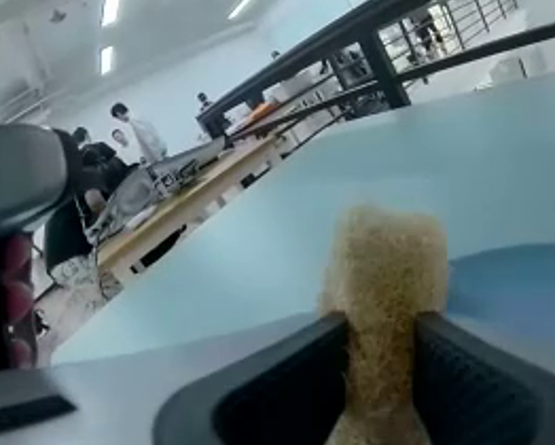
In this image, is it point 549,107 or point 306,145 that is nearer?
point 549,107

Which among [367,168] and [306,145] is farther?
[306,145]

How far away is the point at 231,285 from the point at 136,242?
0.80 m

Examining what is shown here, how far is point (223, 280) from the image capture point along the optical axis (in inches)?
16.46

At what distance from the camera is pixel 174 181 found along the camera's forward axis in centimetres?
129.0

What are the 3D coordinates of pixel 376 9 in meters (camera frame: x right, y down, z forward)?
(0.237, -0.564, 0.684)

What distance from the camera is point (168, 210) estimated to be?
3.742ft

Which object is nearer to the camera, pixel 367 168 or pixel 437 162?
pixel 437 162

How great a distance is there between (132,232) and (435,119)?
1058mm

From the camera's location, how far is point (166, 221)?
44.87 inches

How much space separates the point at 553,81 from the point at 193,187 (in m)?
1.19

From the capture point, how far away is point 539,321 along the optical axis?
12.8cm

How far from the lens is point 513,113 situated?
316mm

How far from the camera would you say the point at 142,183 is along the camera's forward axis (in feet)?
4.30

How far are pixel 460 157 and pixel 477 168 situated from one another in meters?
0.04

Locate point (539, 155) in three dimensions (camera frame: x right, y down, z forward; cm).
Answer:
(24.7, -5.4, 22.9)

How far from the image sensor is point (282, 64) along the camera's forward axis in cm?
113.6
